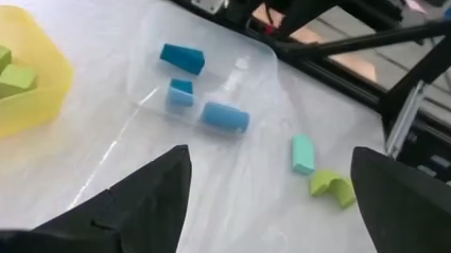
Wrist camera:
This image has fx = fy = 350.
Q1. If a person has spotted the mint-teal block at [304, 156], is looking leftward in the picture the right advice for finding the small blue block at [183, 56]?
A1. Yes.

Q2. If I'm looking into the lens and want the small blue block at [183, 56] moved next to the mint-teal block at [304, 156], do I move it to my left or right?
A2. Left.

